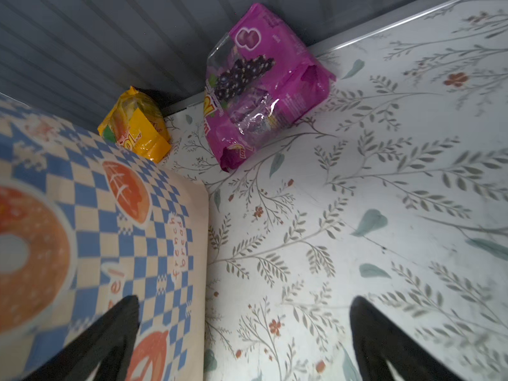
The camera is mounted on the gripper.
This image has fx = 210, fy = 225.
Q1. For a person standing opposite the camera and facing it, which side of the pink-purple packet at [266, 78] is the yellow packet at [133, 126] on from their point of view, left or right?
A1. right

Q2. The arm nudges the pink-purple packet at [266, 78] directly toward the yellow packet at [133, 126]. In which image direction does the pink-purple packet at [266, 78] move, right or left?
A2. left

